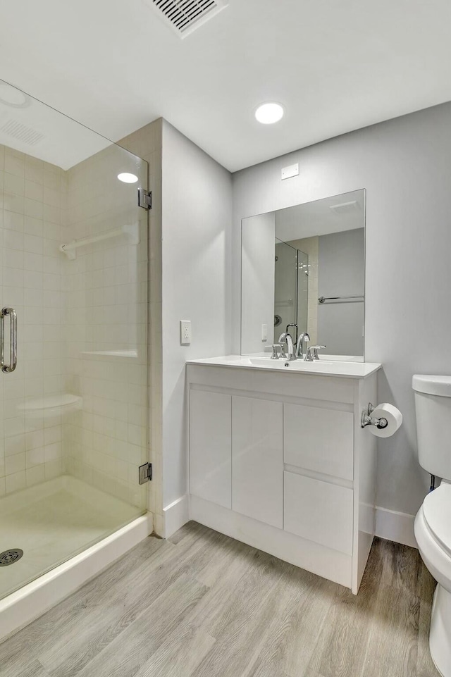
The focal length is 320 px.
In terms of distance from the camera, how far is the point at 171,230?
5.63ft

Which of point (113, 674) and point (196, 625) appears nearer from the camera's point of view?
point (113, 674)

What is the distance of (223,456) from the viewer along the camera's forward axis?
5.56ft

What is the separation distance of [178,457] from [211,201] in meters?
1.58

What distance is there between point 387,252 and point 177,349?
1.24 m

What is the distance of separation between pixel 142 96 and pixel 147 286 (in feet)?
2.93

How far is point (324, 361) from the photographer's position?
1.87m

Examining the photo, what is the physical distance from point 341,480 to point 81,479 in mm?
1249

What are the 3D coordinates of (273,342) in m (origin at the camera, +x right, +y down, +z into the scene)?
(0.32, 0.03, 2.10)

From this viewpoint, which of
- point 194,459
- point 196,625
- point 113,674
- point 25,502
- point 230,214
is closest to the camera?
point 113,674

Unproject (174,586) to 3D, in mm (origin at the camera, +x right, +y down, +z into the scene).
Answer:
(-220, 1069, 1364)

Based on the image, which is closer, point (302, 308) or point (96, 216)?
point (96, 216)

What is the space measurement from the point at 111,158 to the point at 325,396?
5.09ft

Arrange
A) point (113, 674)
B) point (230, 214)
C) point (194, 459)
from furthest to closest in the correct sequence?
point (230, 214)
point (194, 459)
point (113, 674)

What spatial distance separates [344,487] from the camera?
1330mm

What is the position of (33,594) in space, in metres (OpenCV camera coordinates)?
(-0.72, 0.96, 1.19)

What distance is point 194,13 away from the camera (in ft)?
3.63

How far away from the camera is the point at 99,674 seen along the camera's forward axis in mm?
1003

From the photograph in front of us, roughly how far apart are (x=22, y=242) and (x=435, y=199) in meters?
1.92

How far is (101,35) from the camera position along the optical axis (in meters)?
1.19

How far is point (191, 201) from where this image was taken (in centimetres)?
185

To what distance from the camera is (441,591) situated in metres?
1.14

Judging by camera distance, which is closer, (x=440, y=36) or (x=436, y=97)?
(x=440, y=36)
